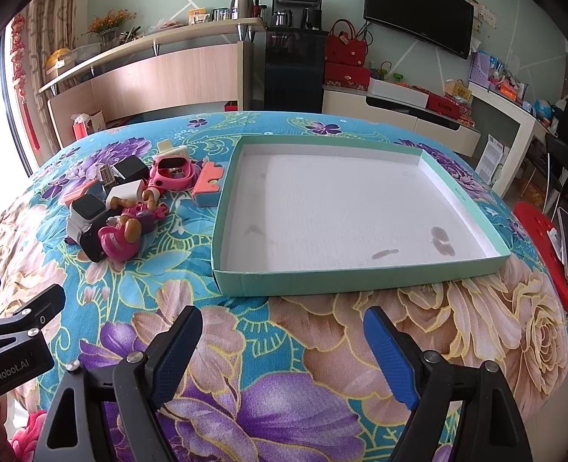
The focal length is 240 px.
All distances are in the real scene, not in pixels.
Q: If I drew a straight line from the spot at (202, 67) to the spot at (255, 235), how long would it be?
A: around 1472 mm
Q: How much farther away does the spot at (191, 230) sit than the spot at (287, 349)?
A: around 74 mm
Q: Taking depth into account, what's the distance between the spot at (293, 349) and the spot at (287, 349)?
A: around 4 mm
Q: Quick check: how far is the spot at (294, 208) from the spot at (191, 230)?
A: around 105 mm
